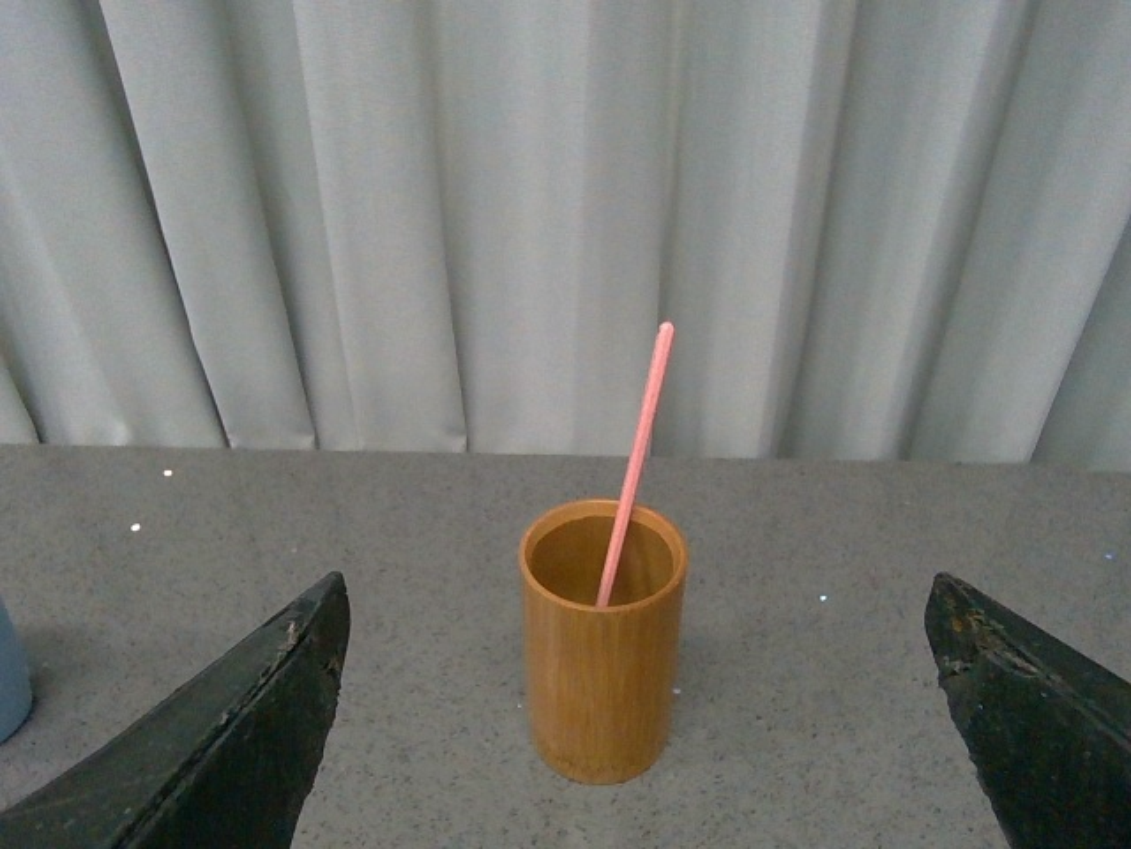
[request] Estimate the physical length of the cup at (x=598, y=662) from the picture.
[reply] Maybe 14.9 centimeters.
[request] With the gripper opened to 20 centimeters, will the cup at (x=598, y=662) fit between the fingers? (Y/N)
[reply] Y
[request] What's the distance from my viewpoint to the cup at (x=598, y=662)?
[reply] 32.5 centimeters.
